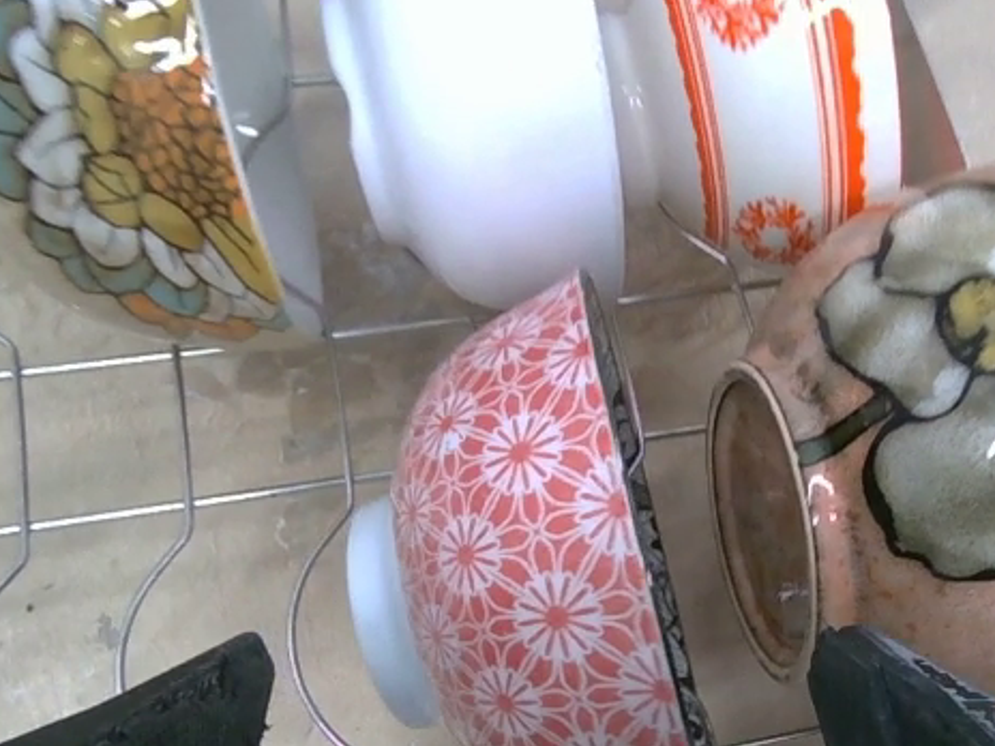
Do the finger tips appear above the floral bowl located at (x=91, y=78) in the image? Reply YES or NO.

NO

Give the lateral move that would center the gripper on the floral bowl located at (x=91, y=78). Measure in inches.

Left by 3.2 inches

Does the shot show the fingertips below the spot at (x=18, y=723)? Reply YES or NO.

NO

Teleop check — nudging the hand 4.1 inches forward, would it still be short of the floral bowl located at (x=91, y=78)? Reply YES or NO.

NO

